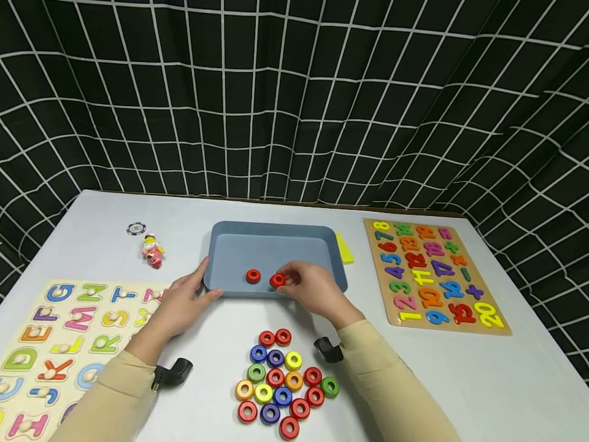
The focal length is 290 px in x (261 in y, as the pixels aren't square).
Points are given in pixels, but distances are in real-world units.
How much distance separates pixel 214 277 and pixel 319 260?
225 mm

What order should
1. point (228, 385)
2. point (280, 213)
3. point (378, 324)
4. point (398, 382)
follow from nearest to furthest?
1. point (398, 382)
2. point (228, 385)
3. point (378, 324)
4. point (280, 213)

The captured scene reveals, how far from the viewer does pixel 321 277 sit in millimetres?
464

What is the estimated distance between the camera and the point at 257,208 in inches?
28.94

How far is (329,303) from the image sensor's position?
0.438 meters

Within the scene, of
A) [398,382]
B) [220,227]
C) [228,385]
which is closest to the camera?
[398,382]

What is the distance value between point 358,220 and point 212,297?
0.421m

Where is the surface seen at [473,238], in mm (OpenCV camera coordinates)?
(441, 47, 768)

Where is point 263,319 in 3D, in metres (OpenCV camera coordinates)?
(-0.056, 0.196, 0.520)

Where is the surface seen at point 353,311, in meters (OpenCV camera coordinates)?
(0.086, 0.147, 0.437)

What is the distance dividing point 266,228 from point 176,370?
35.8 cm

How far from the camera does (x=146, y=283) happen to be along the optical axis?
0.520 m

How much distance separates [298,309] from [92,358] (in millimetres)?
341

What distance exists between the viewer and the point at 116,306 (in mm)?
479

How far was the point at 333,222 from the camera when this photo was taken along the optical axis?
2.377ft

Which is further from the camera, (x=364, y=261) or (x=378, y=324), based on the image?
(x=364, y=261)

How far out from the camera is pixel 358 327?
410mm

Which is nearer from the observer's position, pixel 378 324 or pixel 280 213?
pixel 378 324

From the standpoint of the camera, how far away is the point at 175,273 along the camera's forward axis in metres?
0.548

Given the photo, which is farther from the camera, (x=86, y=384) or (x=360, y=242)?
(x=360, y=242)

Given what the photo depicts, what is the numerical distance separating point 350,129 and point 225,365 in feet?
1.754

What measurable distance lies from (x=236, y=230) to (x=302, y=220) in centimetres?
16.5

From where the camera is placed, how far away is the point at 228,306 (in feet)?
1.721
